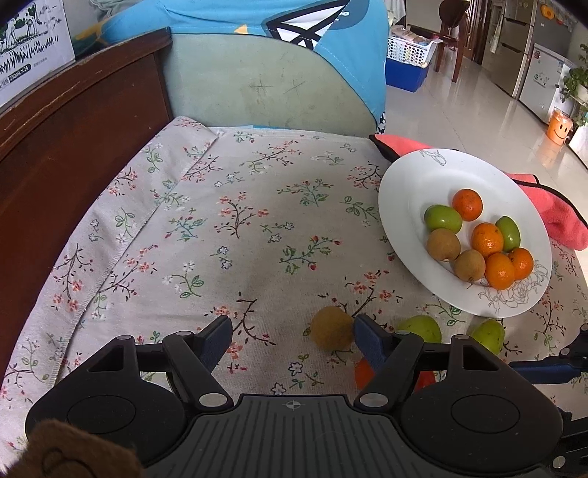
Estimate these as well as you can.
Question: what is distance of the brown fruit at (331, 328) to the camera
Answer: Approximately 162 mm.

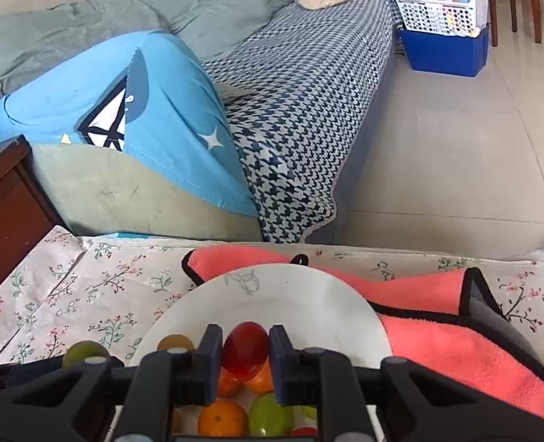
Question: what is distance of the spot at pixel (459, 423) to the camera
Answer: Approximately 57 mm.

